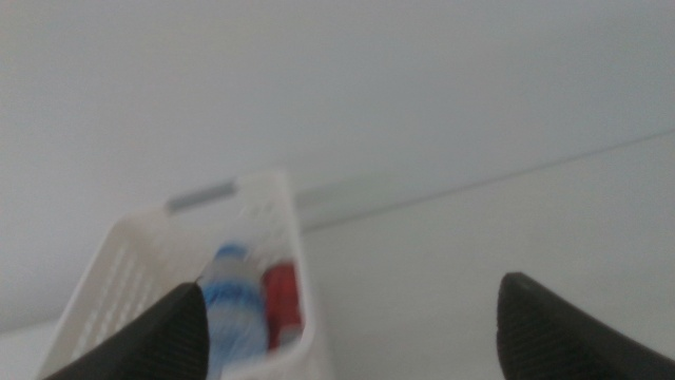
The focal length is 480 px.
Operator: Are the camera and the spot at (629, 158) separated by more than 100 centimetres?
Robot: no
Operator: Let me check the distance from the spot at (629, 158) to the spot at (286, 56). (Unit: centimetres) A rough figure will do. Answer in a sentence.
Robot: distance from the spot at (629, 158) to the spot at (286, 56) is roughly 44 centimetres
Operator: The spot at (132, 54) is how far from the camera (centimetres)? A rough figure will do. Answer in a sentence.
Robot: From where the picture was taken, the spot at (132, 54) is about 51 centimetres away.
